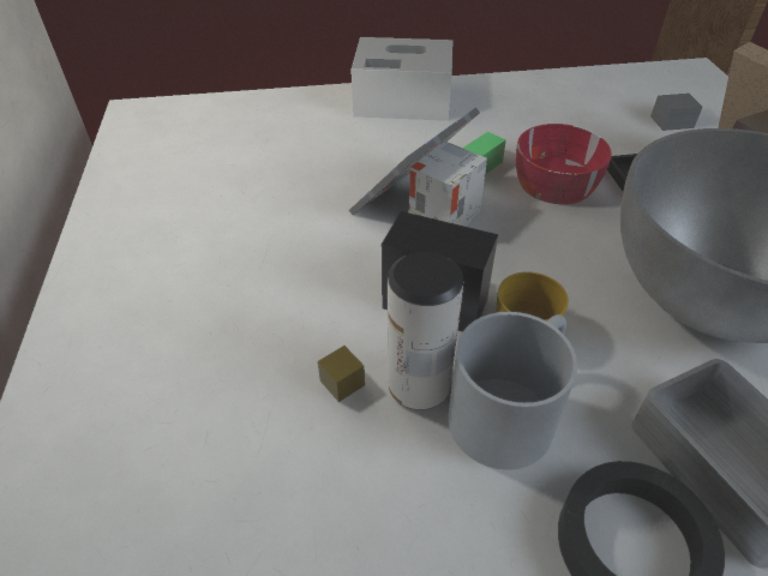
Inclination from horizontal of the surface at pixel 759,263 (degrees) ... 41
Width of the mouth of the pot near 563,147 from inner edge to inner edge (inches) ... 4
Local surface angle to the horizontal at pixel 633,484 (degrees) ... 89
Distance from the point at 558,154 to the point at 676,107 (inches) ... 7
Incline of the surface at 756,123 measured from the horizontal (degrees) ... 1
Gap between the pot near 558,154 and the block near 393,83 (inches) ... 5
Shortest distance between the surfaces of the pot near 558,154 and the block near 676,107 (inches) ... 6
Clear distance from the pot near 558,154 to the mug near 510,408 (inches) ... 9
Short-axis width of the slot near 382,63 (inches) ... 1
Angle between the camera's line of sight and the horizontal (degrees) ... 45
